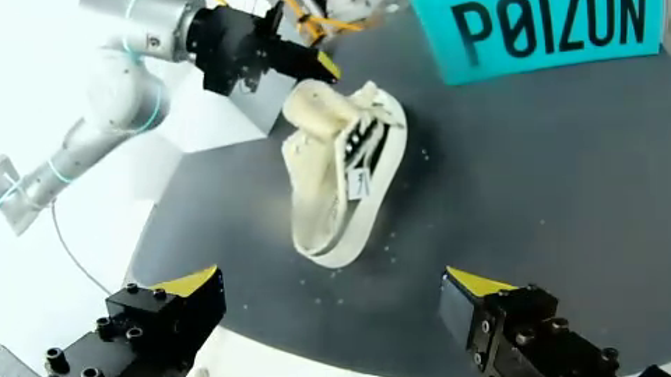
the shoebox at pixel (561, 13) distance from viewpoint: 25.2 centimeters.
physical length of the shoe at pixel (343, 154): 19.7 centimeters.
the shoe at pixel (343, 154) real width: 13.0 centimeters.
